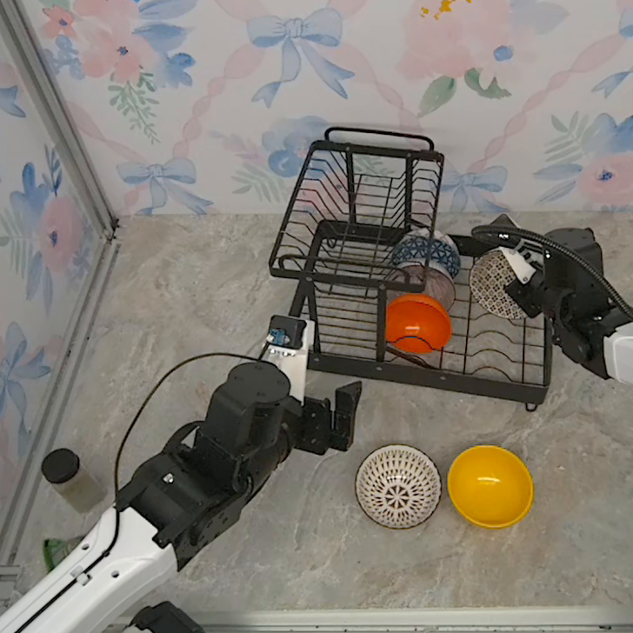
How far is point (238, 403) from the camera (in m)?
0.546
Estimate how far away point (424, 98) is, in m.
1.069
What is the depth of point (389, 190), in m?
1.007
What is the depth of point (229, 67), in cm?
102.4
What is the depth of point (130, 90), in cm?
105.3
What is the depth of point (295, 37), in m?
0.990
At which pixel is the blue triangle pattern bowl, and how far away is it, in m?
(429, 246), 1.112 m
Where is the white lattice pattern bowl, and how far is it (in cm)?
(397, 482), 89.6 cm
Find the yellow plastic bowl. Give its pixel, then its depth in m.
(490, 487), 0.869 m
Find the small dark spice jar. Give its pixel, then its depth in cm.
(60, 465), 82.3 cm
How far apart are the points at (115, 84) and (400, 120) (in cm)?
46.5
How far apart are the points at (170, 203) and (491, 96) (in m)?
0.626
